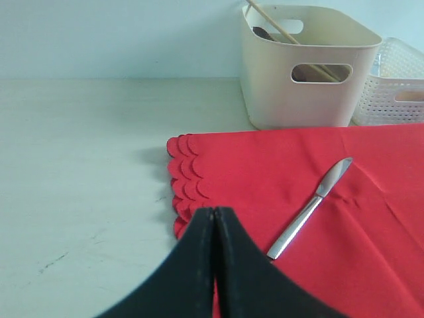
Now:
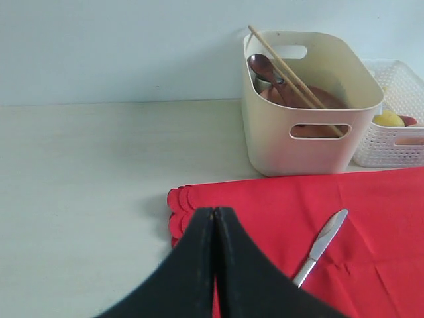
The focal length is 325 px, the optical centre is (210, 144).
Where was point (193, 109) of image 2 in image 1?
[192, 84]
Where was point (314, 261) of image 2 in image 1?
[321, 197]
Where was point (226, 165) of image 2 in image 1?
[226, 126]
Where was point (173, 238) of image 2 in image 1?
[173, 178]
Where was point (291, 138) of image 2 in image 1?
[293, 82]
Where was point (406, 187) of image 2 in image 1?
[410, 140]
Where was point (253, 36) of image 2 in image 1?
[251, 7]
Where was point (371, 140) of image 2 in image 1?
[372, 95]
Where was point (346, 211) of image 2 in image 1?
[350, 158]
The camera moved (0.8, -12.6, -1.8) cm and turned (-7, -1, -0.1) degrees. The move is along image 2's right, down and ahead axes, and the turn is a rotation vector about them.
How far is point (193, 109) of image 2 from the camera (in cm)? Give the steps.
Match in image 1: (192, 84)
Lens distortion: small
Without the rotation = (192, 84) rotated by (7, 1, 0.1) degrees = (197, 42)
Parallax in y = 42 - 109 = -67 px
Pixels from centre = 42 - 144 = -102 px
Depth = (focal length * move down - pixels from centre * move ahead) / parallax = (325 * (-12.6) - (-102) * (-1.8)) / (-67) = (-4095 - 183.6) / (-67) = -4278.6 / (-67) = 63.9 cm
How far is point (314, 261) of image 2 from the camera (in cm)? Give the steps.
Match in image 1: (321, 197)
Lens distortion: small
Without the rotation = (321, 197) rotated by (7, 1, 0.1) degrees = (326, 157)
Parallax in y = 157 - 261 = -104 px
Pixels from centre = 157 - 144 = 13 px
Depth = (focal length * move down - pixels from centre * move ahead) / parallax = (325 * (-12.6) - 13 * (-1.8)) / (-104) = (-4095 - (-23.4)) / (-104) = -4071.6 / (-104) = 39.1 cm
